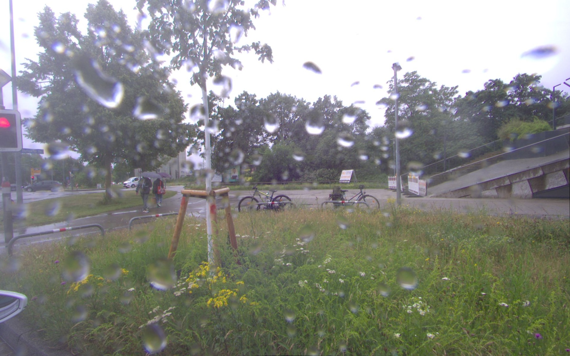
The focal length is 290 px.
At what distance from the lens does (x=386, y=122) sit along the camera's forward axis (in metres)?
43.5

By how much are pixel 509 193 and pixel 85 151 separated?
27.8 meters

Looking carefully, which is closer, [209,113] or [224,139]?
[209,113]

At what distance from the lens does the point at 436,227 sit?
529 cm

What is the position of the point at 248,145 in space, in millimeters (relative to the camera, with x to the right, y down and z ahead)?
(-6117, -6011, 48351)

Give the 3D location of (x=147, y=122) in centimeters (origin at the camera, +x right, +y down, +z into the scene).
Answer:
(-899, -386, 1903)

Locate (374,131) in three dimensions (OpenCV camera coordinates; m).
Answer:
(14.21, -7.93, 46.35)

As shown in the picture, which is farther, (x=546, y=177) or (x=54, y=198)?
(x=54, y=198)

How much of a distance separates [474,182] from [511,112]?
28243 mm

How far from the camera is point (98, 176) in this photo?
63072 mm

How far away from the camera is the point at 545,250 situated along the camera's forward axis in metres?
4.43

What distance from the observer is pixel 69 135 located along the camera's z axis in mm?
14442

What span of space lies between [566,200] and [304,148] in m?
39.1

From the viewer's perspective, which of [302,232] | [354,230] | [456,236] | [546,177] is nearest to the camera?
[456,236]

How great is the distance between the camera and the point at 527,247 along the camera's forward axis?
4.35 m

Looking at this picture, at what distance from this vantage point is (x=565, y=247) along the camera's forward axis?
428 cm

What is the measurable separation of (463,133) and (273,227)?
36566 mm

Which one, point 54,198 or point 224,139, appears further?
point 224,139

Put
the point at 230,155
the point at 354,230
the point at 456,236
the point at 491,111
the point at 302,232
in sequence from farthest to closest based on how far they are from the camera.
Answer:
the point at 230,155 > the point at 491,111 > the point at 302,232 > the point at 354,230 > the point at 456,236

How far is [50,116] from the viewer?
52.2ft

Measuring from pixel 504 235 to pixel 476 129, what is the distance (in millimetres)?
36386

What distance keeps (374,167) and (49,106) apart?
34.5m

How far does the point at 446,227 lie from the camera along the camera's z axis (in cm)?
526
